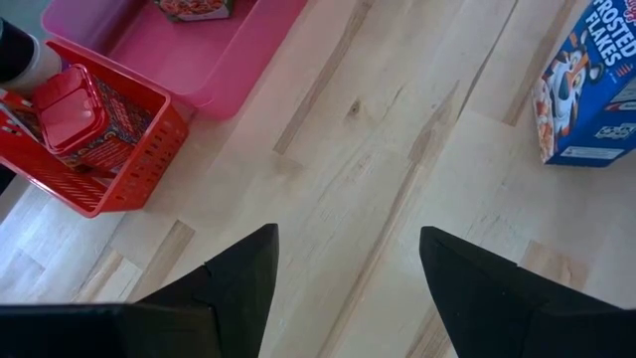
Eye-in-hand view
In my own camera frame, to point at the red-lidded box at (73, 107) I have to go up.
Moving straight along its axis, the tool tip reaches the level of the red bin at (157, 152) after 6.7 inches.
The lateral correction needed for the red-lidded box is to the left.
Compared with the fingertips, the red bin sits off to the side by 5.9 inches left.
The approach-axis offset between the TCP and the red-lidded box is 5.5 inches.
